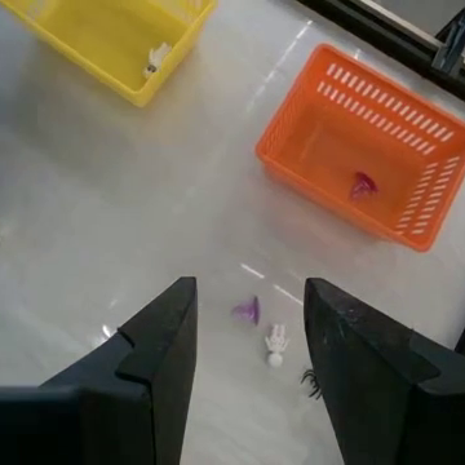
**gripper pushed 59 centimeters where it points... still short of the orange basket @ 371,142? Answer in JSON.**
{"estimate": false}

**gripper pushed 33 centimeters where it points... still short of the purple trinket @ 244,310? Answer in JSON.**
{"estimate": false}

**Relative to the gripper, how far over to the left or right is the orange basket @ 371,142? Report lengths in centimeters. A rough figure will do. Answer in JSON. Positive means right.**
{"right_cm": 13}

